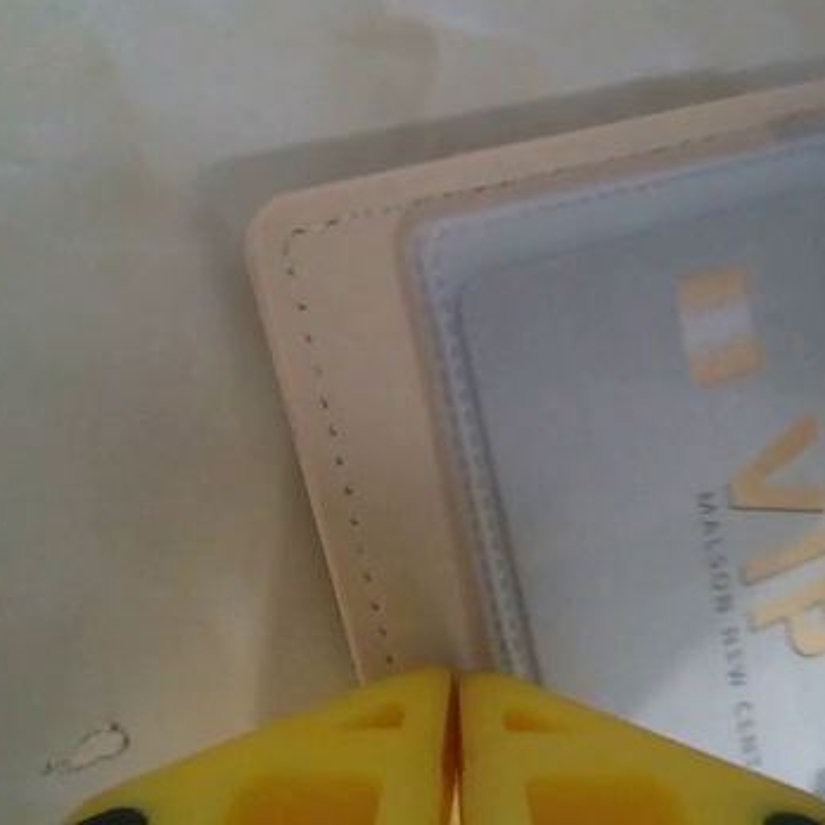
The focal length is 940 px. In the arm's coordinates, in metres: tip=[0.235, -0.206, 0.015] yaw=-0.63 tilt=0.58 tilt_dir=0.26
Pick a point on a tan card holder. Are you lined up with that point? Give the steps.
Tan card holder: at (321, 394)
Spot straight below the gripper: (438, 703)
Gap right in the image ≈ -0.014 m
Gap up in the image ≈ 0.032 m
Image right, in the arm's axes = (cos(yaw), sin(yaw)) = (cos(-0.63), sin(-0.63)) = (0.808, -0.589)
Image up, in the arm's axes = (-sin(yaw), cos(yaw)) = (0.589, 0.808)
Move = gap right × image right + gap up × image up = -0.014 × (0.808, -0.589) + 0.032 × (0.589, 0.808) = (0.008, 0.034) m
New position = tip + move = (0.235, -0.206) + (0.008, 0.034) = (0.243, -0.172) m
Length of the move = √(0.008² + 0.034²) = 0.035 m
Lined up (within 0.02 m)? 0.035 ≥ 0.02, so no
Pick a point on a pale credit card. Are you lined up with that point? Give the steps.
Pale credit card: at (700, 489)
Spot straight below the gripper: (438, 703)
Gap right in the image ≈ 0.026 m
Gap up in the image ≈ 0.022 m
Image right, in the arm's axes = (cos(yaw), sin(yaw)) = (cos(-0.63), sin(-0.63)) = (0.808, -0.589)
Image up, in the arm's axes = (-sin(yaw), cos(yaw)) = (0.589, 0.808)
Move = gap right × image right + gap up × image up = 0.026 × (0.808, -0.589) + 0.022 × (0.589, 0.808) = (0.034, 0.002) m
New position = tip + move = (0.235, -0.206) + (0.034, 0.002) = (0.269, -0.204) m
Length of the move = √(0.034² + 0.002²) = 0.034 m
Lined up (within 0.02 m)? 0.034 ≥ 0.02, so no
